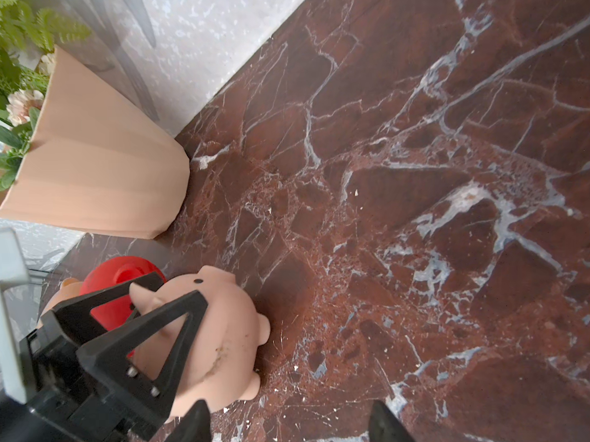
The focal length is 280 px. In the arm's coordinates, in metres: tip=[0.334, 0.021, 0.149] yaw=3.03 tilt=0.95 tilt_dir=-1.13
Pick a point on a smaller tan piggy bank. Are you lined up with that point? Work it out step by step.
Smaller tan piggy bank: pixel (219, 377)
Going straight down, the gripper lands at: (405, 378)
Offset right in the image ~ -0.119 m
Offset up in the image ~ -0.002 m
Image right, in the arm's axes = (cos(yaw), sin(yaw)) = (cos(3.03), sin(3.03)) = (-0.994, 0.111)
Image up, in the arm's axes = (-sin(yaw), cos(yaw)) = (-0.111, -0.994)
Move = offset right * image right + offset up * image up = -0.119 * (-0.994, 0.111) + (-0.002) * (-0.111, -0.994) = (0.119, -0.011) m
Target = tip + move = (0.334, 0.021) + (0.119, -0.011) = (0.453, 0.010) m
Length of the move = sqrt(0.119**2 + (-0.011)**2) = 0.120 m
Lined up (within 0.02 m)? 0.120 >= 0.02, so no
